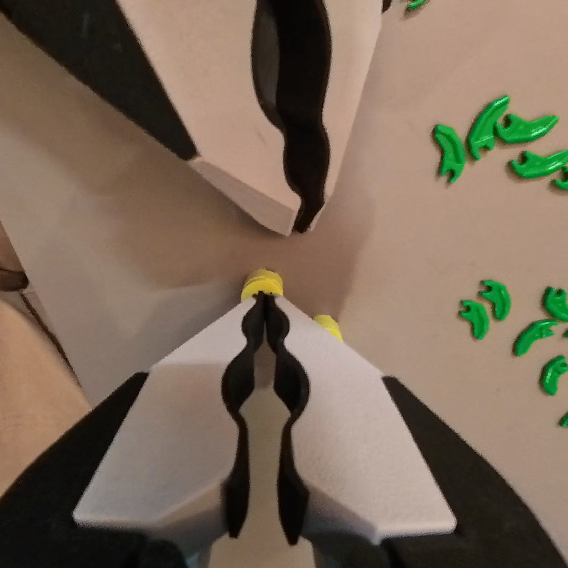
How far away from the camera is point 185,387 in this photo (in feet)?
0.287

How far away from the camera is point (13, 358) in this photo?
0.244 metres

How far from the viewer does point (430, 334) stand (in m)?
0.173

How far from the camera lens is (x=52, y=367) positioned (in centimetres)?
24.9

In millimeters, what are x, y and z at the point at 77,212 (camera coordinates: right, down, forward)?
(-80, -26, 158)

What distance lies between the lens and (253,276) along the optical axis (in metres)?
0.158

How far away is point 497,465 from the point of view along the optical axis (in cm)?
19.6

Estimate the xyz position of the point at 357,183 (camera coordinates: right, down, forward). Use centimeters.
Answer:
(2.6, -3.3, 15.3)

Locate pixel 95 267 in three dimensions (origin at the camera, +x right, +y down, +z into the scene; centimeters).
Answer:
(-7.8, -0.5, 16.6)

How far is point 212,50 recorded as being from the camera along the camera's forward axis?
8.1 centimetres

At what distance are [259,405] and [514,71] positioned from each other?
157 millimetres

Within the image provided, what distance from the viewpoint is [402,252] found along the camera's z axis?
0.161 metres

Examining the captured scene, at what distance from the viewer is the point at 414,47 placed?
0.455ft
